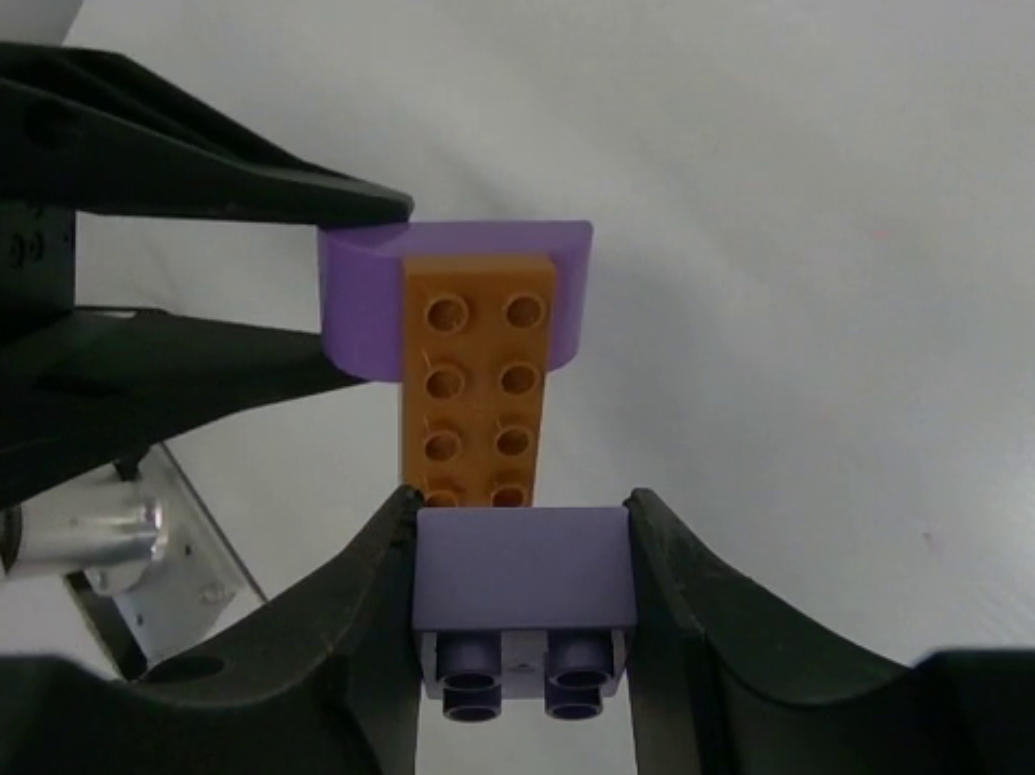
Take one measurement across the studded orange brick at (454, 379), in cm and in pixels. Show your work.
True size ~ 2.9 cm
Edges: (405, 379), (545, 381)
Size in pixels = sqrt((545 - 405)**2 + (381 - 379)**2) = 140 px
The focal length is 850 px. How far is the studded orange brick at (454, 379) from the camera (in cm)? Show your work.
Distance = focal length * true size / size in pixels = 850 * 2.9 / 140 = 17.6 cm
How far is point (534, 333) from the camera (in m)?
0.172
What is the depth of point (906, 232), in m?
0.293
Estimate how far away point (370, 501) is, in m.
0.410
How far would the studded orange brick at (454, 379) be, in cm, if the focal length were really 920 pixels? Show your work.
Distance = focal length * true size / size in pixels = 920 * 2.9 / 140 = 19.1 cm
